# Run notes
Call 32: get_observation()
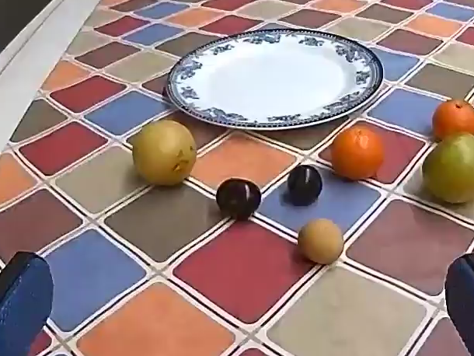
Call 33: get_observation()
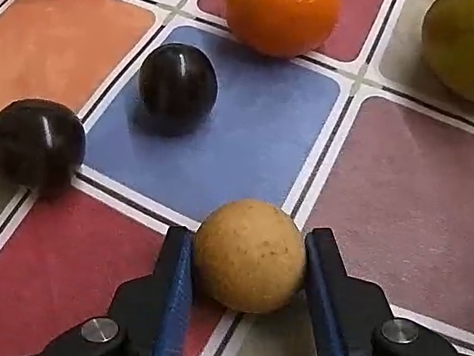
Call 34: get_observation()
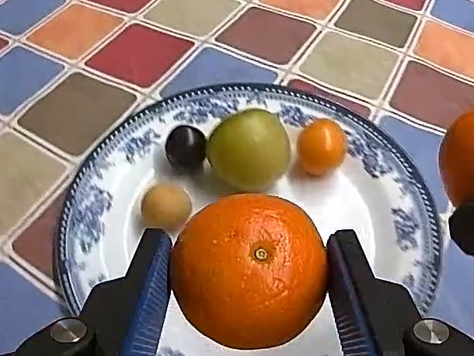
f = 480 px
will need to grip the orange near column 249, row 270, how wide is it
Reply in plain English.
I'd put it at 37 millimeters.
